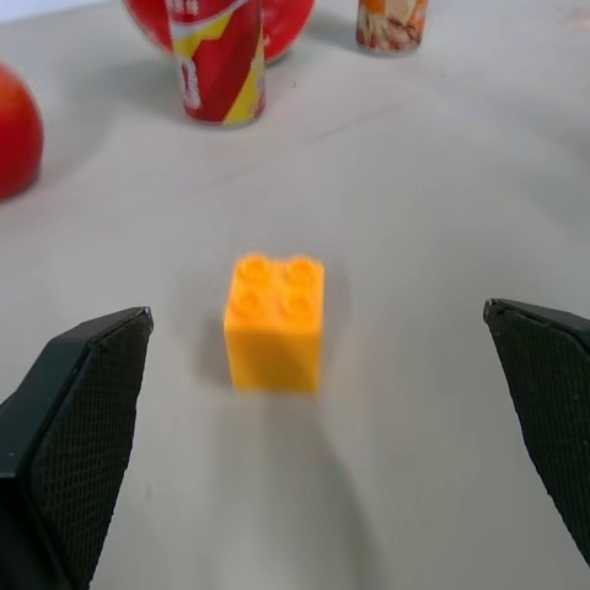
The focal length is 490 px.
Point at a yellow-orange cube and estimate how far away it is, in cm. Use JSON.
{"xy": [273, 320], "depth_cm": 15.1}
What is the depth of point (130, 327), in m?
0.091
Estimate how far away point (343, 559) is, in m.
0.138
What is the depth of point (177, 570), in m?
0.134
